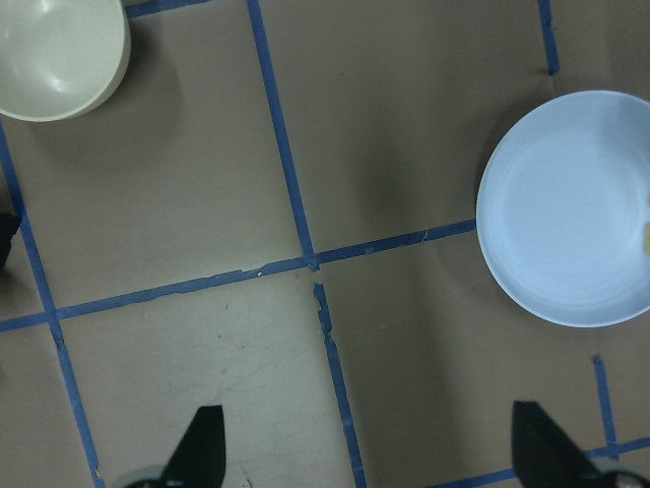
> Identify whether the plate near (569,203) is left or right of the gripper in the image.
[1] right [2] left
[1] right
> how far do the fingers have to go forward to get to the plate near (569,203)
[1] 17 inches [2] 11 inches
[2] 11 inches
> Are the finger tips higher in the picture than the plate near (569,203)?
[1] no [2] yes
[1] no
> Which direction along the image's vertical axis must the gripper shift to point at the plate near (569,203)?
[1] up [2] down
[1] up
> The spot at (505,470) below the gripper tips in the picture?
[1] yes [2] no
[1] yes
